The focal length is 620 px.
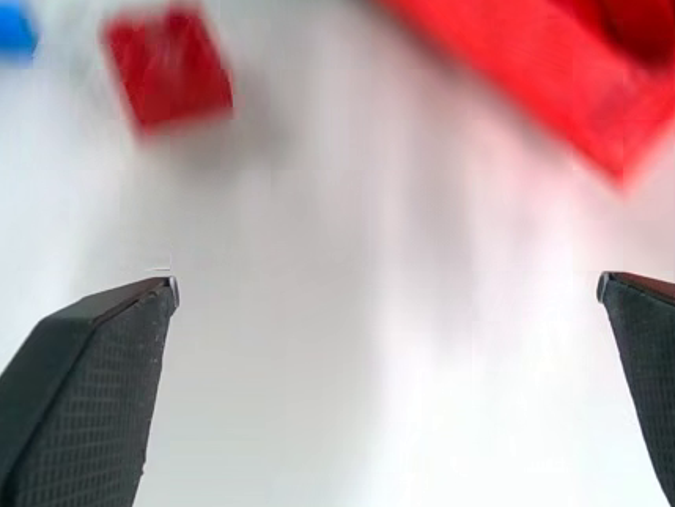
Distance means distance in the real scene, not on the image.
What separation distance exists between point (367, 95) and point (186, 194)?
6.5 centimetres

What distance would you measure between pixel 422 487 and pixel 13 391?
0.364 feet

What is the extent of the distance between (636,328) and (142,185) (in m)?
0.14

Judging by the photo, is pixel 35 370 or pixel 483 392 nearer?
pixel 35 370

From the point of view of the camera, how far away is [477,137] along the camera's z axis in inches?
7.55

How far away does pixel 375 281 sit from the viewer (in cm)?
17.5

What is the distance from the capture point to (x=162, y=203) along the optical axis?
18.2 cm

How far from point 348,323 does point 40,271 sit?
0.281 ft

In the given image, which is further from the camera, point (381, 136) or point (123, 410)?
point (381, 136)

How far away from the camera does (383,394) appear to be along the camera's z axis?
0.532 feet

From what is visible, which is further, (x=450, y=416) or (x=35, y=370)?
(x=450, y=416)

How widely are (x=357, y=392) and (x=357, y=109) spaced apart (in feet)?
0.29

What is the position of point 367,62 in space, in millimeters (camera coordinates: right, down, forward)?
(10, -62, 201)

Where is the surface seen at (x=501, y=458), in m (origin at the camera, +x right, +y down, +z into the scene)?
(0.041, 0.052, 0.156)

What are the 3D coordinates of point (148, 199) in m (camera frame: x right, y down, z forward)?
(-0.054, -0.016, 0.182)

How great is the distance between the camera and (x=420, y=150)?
19.1 centimetres

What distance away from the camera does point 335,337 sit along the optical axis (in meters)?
0.17

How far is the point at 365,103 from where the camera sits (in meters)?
0.20

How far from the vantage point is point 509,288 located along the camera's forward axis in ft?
0.57

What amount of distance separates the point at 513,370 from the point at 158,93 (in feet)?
0.43

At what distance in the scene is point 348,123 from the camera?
195 mm
